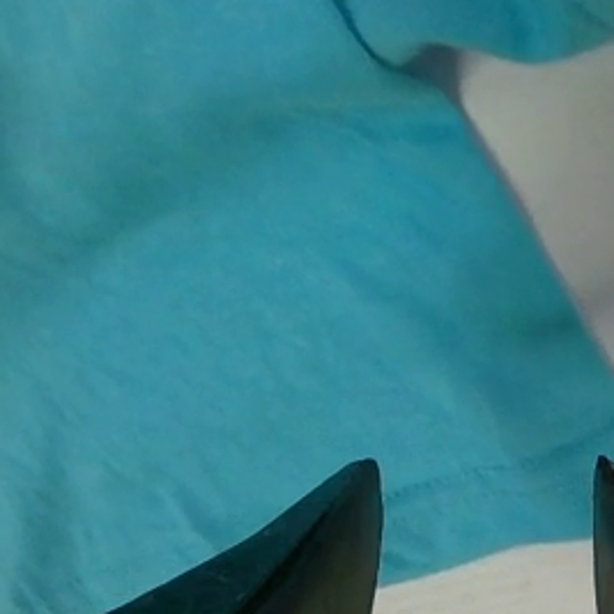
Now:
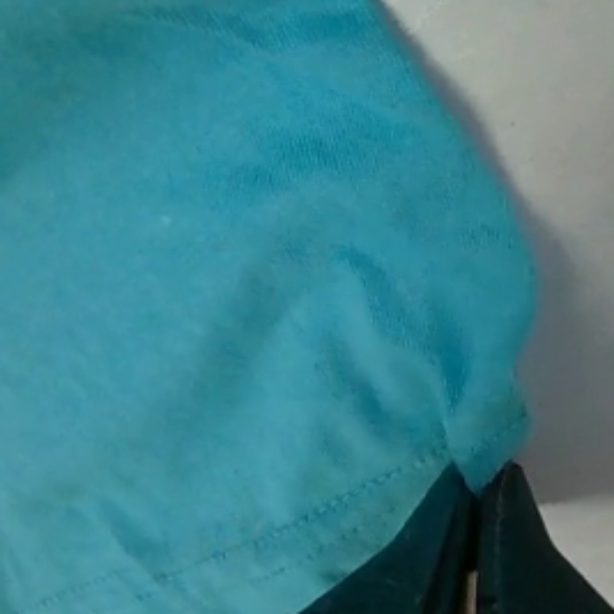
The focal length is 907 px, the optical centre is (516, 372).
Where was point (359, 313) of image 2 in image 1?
[421, 345]
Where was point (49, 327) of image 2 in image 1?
[170, 334]
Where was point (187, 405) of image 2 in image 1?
[270, 405]
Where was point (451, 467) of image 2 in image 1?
moved
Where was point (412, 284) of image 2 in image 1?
[465, 326]
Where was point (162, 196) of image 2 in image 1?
[284, 243]
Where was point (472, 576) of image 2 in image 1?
on the gripper
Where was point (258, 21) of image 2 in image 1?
[382, 129]
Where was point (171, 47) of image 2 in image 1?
[316, 139]
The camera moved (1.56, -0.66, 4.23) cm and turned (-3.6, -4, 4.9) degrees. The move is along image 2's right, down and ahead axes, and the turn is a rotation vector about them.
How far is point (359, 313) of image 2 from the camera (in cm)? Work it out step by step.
In image 1: (421, 345)
Lens distortion: small
With the camera's turn undone = (421, 345) rotated by (3.6, 4, -4.9) degrees = (480, 294)
Shift in x = 480 - 359 = 121 px
Pixels from centre = 480 - 516 = -36 px
Depth = (focal length × move right - pixels from centre × move ahead) / shift = (907 × 1.56 - (-36) × 4.23) / 121 = (1414.92 - (-152.28)) / 121 = 1567.2 / 121 = 13.0 cm
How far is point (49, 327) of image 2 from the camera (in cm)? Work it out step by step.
In image 1: (170, 334)
Lens distortion: small
With the camera's turn undone = (170, 334) rotated by (3.6, 4, -4.9) degrees = (235, 305)
Shift in x = 235 - 49 = 186 px
Pixels from centre = 235 - 516 = -281 px
Depth = (focal length × move right - pixels from centre × move ahead) / shift = (907 × 1.56 - (-281) × 4.23) / 186 = (1414.92 - (-1188.63)) / 186 = 2603.55 / 186 = 14.0 cm
